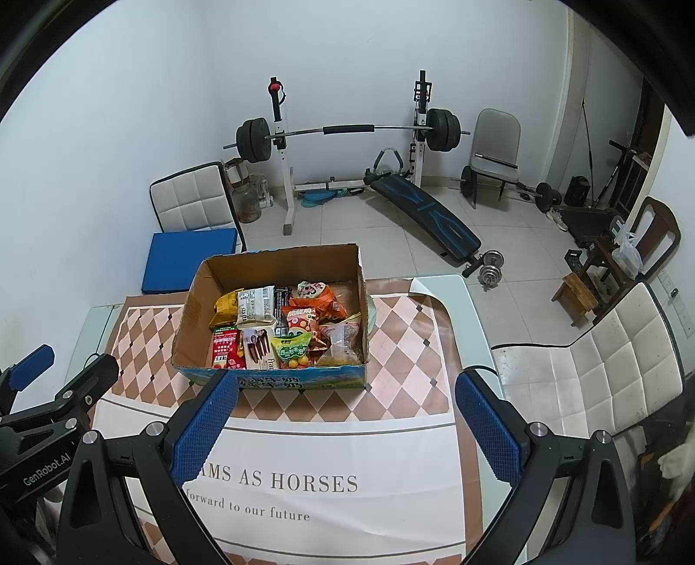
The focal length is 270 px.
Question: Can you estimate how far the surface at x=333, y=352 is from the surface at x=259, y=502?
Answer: 0.29 metres

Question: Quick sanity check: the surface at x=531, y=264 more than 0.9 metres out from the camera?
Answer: Yes

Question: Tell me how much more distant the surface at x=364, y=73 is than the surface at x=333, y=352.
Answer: 0.94 metres

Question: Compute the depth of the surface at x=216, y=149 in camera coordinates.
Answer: 1.55 metres

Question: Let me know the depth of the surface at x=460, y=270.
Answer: 1.57 metres

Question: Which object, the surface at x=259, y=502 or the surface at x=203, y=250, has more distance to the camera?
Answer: The surface at x=203, y=250

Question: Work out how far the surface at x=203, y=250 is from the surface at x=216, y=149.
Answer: 1.06 metres

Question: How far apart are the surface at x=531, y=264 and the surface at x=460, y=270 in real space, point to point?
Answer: 0.60 metres

